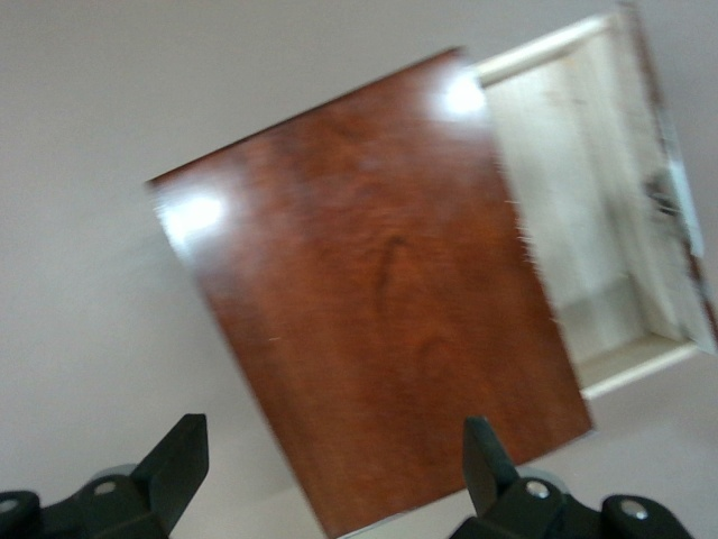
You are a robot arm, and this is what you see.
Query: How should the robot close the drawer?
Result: Push the drawer's front gently and straight in toward the wooden body, keeping the fingers clear of the gap.
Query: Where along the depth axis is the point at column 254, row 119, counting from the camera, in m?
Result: approx. 0.53 meters
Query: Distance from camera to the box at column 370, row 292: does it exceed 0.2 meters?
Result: yes
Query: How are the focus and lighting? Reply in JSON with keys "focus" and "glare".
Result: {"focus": "blurry", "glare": "bright reflections on the glossy wood"}
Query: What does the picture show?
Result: A glossy reddish-brown wooden box with an open, pale-lined drawer sits on a light surface, with two black gripper fingers at the bottom edge.
